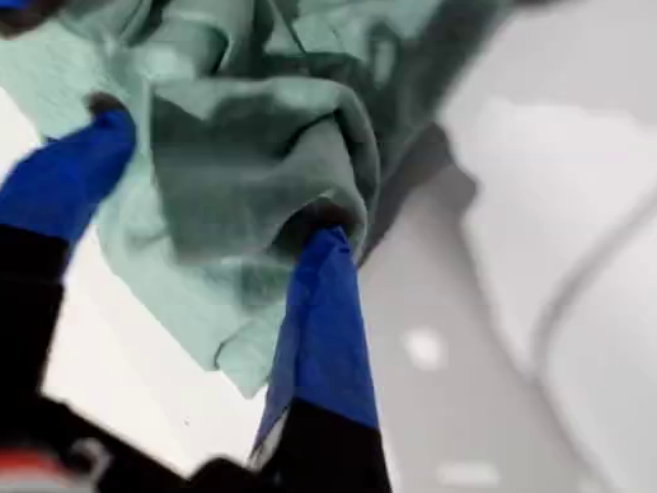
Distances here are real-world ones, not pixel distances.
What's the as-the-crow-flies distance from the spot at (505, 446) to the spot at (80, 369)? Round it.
It's about 21 cm.

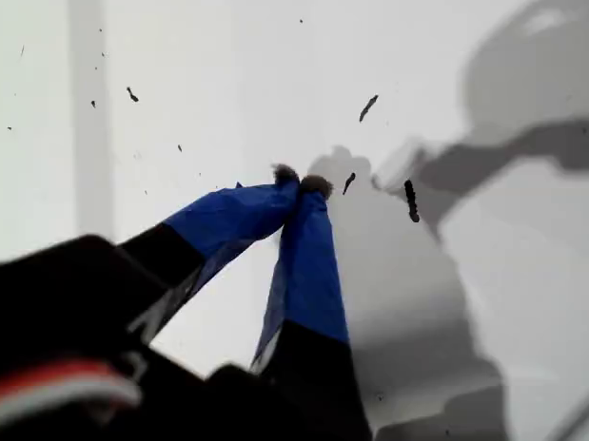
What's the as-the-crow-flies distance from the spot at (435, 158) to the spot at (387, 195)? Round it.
It's about 2 cm.

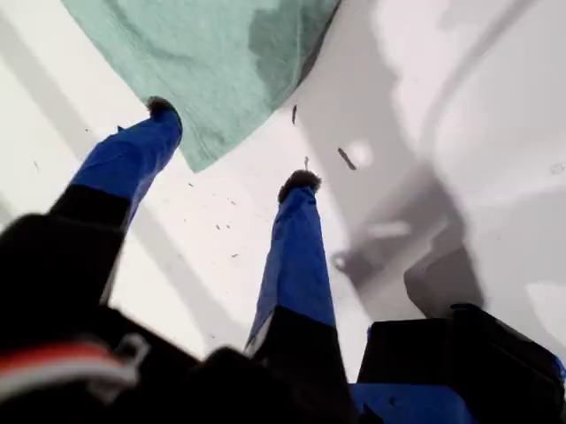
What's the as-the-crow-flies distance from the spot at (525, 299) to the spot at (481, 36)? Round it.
It's about 14 cm.

